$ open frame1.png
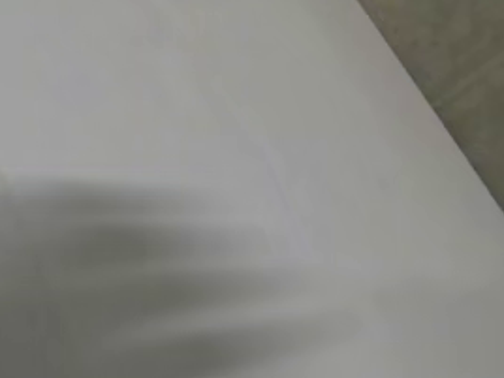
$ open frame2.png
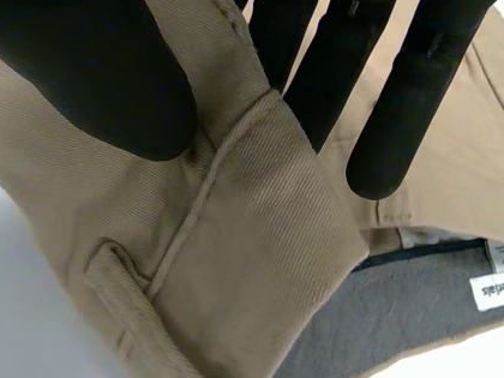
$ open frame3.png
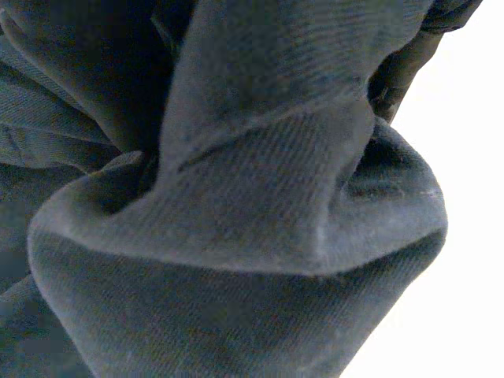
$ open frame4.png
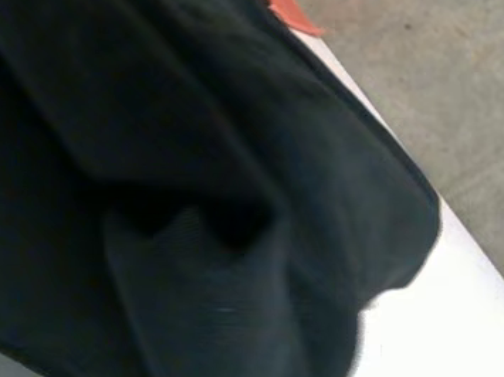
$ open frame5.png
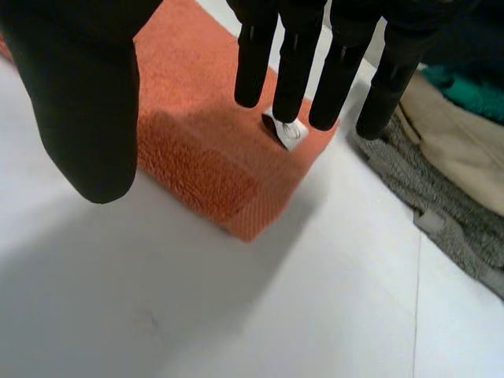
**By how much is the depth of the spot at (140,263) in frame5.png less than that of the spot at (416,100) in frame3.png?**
17.7in.

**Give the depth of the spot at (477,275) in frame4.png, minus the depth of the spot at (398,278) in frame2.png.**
13.5in.

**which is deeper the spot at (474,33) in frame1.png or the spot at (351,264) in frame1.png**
The spot at (474,33) in frame1.png.

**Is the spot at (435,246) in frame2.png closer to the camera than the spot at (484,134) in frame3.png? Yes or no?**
Yes.

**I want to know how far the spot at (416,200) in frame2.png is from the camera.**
About 10.0in.

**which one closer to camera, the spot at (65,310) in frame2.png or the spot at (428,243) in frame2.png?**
The spot at (65,310) in frame2.png.

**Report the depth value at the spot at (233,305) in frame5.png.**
About 5.2in.

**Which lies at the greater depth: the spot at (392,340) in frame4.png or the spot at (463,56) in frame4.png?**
The spot at (463,56) in frame4.png.

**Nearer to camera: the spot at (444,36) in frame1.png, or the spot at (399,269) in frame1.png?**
The spot at (399,269) in frame1.png.

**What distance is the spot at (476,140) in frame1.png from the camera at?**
About 27.5in.

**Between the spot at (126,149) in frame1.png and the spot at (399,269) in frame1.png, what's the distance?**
About 7.3in.

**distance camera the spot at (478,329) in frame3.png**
About 18.2in.

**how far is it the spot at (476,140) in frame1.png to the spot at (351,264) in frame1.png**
About 15.0in.

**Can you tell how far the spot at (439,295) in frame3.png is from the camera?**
About 18.9in.

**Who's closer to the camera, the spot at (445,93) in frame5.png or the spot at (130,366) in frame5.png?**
The spot at (130,366) in frame5.png.

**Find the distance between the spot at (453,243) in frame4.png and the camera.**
About 23.2in.

